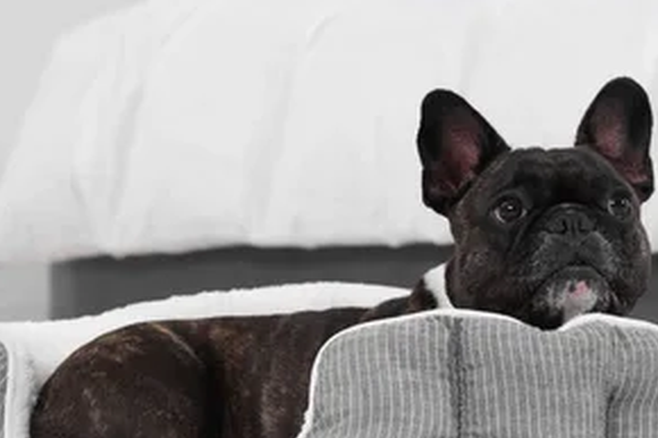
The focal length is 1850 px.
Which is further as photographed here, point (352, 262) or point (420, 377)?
point (352, 262)

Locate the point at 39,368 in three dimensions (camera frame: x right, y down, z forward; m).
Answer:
(-0.28, 0.15, 1.81)

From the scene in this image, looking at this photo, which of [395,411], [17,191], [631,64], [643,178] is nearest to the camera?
[395,411]

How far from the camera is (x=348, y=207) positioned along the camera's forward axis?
2.82 m

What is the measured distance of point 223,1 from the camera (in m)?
3.25

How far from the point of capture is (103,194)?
123 inches

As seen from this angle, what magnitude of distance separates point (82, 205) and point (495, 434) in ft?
5.85

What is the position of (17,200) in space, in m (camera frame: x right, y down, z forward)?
(-0.55, -0.03, 3.24)

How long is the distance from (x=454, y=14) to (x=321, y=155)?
31cm

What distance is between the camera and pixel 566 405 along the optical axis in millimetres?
1484

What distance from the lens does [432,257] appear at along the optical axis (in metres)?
2.82

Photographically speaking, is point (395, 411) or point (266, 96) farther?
point (266, 96)

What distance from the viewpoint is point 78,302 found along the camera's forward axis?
131 inches

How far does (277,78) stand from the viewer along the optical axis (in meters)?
3.00

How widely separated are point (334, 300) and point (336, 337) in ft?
1.55

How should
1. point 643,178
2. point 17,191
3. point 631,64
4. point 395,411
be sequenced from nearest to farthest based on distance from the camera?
point 395,411 < point 643,178 < point 631,64 < point 17,191

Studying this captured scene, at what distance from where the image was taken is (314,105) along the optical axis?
290 cm

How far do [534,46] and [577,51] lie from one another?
0.25ft

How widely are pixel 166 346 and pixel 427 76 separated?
3.87 feet

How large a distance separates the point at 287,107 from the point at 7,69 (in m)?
1.74

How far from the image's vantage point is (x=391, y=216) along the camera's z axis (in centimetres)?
278

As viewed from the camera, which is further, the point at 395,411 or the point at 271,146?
the point at 271,146

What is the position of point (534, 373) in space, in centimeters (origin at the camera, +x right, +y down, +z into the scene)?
(16, 12, 147)
